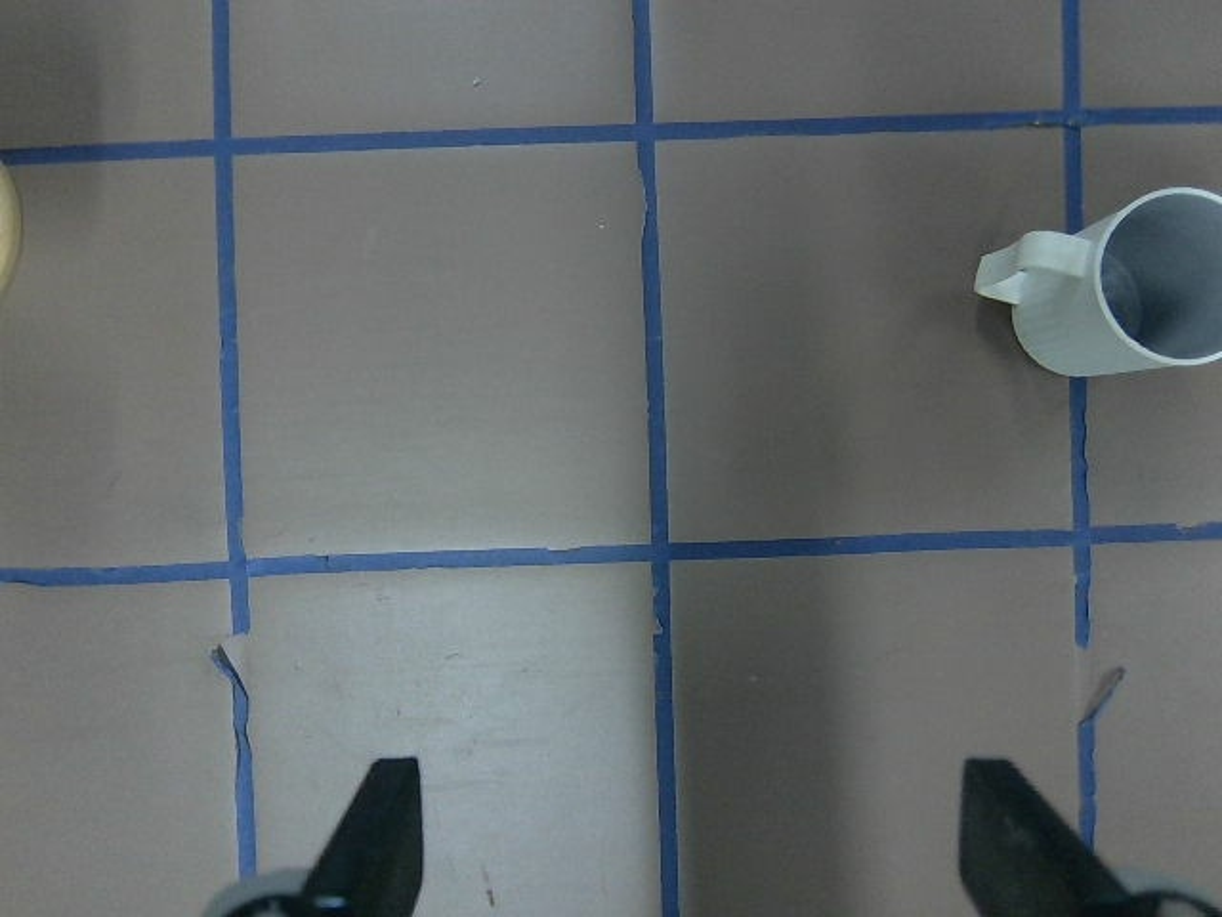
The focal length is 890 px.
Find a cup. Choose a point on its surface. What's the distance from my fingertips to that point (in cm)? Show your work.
Where the fingertips would meet: pixel (684, 779), depth ≈ 16.0 cm
Cup: pixel (1127, 277), depth ≈ 49.1 cm
Forward = object depth - fingertip depth = 49.1 - 16.0 = 33.1 cm
Right of the fingertips ≈ 27.2 cm
Down from the fingertips ≈ -16.0 cm
Straight-line distance = √(forward² + right² + down²) = √(33.1² + 27.2² + (-16.0)²) = 45.7 cm
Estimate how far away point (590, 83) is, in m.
0.503
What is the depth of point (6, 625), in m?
0.504
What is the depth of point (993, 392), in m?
0.505
